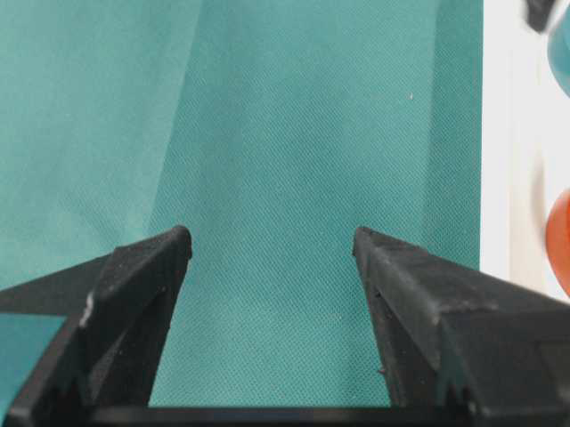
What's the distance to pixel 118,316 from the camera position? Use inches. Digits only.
4.1
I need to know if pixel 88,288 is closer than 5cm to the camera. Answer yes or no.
No
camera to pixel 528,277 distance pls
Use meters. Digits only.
0.243
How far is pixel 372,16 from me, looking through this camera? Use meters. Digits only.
0.288
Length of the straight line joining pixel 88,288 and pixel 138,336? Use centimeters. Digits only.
2.8
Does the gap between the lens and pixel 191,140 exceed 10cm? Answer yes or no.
Yes
